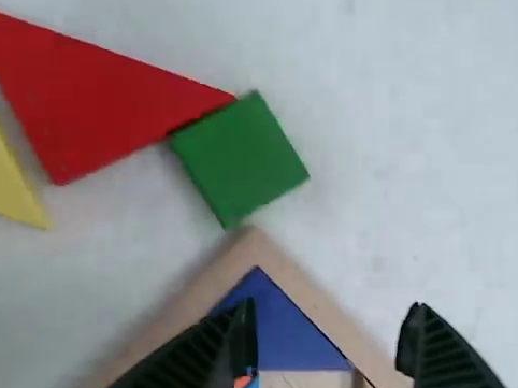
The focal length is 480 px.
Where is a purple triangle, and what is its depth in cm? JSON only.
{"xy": [285, 329], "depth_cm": 17.0}
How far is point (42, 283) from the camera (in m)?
0.168
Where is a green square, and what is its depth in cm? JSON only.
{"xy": [239, 158], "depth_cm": 16.6}
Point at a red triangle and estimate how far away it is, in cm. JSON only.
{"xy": [76, 94], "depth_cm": 16.3}
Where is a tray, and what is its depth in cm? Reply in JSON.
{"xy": [303, 287], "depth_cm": 17.1}
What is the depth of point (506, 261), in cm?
18.7
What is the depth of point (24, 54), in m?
0.162
